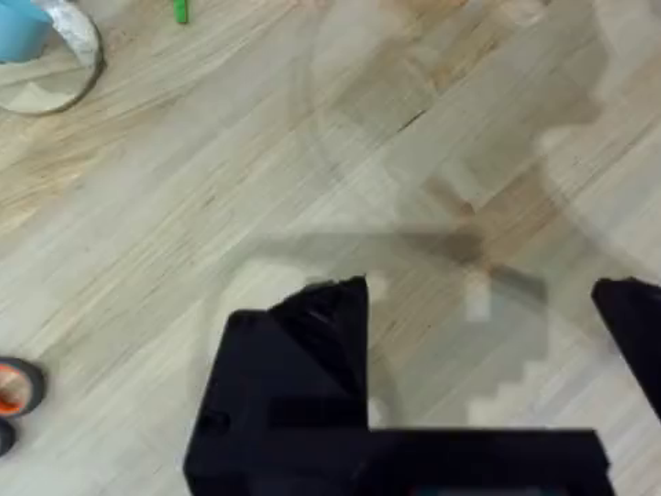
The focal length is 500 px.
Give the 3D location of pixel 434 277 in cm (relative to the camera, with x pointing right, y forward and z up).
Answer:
(8.3, 39.4, -2.4)

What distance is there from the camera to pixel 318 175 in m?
0.407

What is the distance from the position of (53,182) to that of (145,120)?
3.45 inches

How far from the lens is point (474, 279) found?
0.392m

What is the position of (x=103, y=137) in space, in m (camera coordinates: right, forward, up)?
(-0.182, 0.420, 0.089)

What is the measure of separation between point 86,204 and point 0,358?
132mm

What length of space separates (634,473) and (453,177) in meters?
0.270

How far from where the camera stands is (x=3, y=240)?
1.363ft

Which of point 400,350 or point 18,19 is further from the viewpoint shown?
point 400,350

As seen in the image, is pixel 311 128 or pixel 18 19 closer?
pixel 18 19

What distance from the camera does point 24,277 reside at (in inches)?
16.20

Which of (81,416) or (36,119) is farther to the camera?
(36,119)

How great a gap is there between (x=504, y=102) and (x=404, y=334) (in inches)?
8.14

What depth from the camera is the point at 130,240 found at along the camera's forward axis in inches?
16.14

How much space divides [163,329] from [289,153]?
171 mm

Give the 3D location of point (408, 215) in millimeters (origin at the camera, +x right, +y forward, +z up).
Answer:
(63, 400, 26)

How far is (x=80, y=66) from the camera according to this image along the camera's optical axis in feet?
1.374

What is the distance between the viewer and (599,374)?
37.9 cm

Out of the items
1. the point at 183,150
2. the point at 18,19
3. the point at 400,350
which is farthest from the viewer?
the point at 183,150

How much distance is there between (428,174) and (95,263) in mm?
274

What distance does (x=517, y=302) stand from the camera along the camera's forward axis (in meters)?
0.388

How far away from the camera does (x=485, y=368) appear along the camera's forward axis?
1.262ft

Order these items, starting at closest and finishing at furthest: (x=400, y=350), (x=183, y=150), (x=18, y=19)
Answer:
(x=18, y=19) < (x=400, y=350) < (x=183, y=150)
